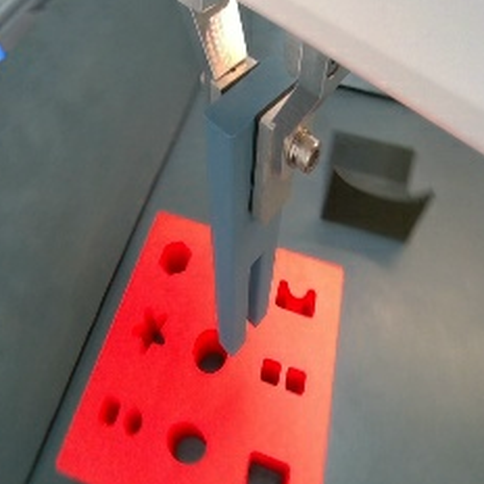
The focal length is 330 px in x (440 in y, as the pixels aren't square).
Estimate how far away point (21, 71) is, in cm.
37.1
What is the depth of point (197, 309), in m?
0.351
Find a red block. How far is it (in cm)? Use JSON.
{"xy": [149, 407], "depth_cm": 30.9}
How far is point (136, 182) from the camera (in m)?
0.467
